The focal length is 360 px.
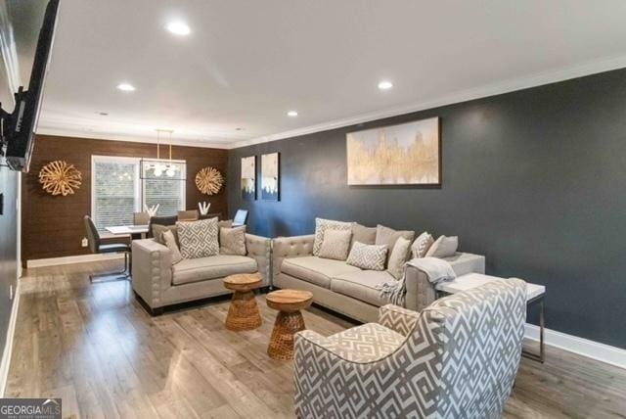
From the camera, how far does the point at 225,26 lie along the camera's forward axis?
2.32 meters

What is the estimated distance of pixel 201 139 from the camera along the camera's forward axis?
7.50m

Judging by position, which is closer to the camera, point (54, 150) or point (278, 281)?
point (278, 281)

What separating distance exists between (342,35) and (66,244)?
631 cm

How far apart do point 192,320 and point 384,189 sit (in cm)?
282

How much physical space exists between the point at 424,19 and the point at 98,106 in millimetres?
4132

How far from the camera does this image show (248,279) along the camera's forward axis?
11.9 feet

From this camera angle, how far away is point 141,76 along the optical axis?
132 inches

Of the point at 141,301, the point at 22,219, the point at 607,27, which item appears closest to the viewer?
the point at 607,27

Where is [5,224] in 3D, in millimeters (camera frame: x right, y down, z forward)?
(-2510, 124, 2902)

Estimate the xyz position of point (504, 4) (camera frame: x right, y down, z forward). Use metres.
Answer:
(1.09, -1.17, 2.04)

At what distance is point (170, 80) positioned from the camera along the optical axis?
3461 millimetres

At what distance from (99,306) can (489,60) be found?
15.4 feet

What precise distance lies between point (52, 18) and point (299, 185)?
4743mm

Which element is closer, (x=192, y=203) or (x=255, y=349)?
(x=255, y=349)

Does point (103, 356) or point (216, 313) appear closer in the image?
point (103, 356)

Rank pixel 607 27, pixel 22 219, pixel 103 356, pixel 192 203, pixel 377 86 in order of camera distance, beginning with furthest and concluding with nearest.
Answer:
pixel 192 203 → pixel 22 219 → pixel 377 86 → pixel 103 356 → pixel 607 27

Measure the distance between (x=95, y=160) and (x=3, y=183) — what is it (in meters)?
4.34

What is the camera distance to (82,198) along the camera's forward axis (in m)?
6.51

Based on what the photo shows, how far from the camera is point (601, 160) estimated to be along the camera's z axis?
9.63 ft

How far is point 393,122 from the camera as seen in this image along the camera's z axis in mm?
4594

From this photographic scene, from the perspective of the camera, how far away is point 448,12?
2121 mm

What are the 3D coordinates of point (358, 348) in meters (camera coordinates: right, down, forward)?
(0.25, 0.76, 1.96)
